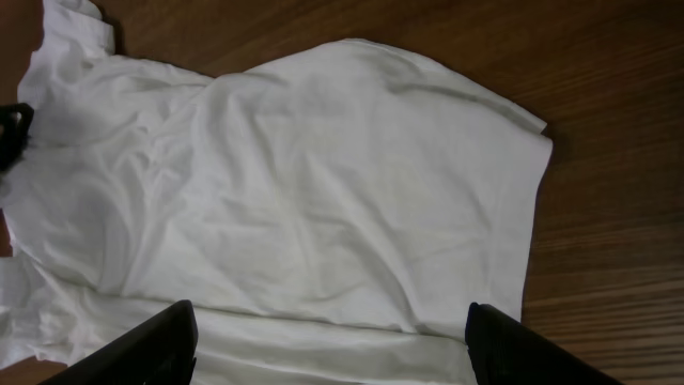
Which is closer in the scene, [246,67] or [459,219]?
[459,219]

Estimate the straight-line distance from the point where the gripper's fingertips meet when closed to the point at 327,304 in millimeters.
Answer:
216

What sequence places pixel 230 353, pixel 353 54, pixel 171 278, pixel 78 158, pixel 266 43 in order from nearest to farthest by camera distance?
pixel 353 54, pixel 266 43, pixel 230 353, pixel 171 278, pixel 78 158

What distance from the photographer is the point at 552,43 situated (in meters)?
0.232

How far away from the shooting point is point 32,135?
44.2cm

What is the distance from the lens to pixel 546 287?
0.789 ft

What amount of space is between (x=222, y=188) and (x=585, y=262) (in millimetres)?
302

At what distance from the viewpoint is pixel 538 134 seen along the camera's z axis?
23.3 cm

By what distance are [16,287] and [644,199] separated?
2.282ft

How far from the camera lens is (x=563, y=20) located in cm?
22.9

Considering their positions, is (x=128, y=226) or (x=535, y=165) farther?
(x=128, y=226)

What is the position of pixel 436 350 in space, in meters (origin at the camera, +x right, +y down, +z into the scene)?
(0.076, 0.124, 0.270)

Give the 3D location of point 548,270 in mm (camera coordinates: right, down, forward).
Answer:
(146, 55, 239)

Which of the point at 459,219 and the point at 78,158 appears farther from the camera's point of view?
the point at 78,158

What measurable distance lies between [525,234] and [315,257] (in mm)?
165

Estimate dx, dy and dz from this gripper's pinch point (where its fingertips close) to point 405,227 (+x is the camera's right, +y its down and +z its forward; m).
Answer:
(0.053, -0.006, 0.179)

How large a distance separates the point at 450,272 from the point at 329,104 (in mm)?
166

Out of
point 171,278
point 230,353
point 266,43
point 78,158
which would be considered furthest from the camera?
point 78,158

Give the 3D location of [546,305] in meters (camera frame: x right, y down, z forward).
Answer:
(0.146, 0.080, 0.241)

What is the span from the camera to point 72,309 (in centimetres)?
43.0

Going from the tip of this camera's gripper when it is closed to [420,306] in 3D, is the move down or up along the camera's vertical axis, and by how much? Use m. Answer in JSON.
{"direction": "down", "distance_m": 0.056}

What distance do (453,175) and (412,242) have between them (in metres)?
0.060

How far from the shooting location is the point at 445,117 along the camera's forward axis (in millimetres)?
259

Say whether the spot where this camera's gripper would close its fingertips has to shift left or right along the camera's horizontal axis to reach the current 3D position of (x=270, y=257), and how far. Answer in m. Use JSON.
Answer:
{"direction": "left", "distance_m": 0.062}

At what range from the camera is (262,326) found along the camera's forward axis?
32.7cm

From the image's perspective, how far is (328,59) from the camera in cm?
29.0

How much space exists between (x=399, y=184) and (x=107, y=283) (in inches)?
14.28
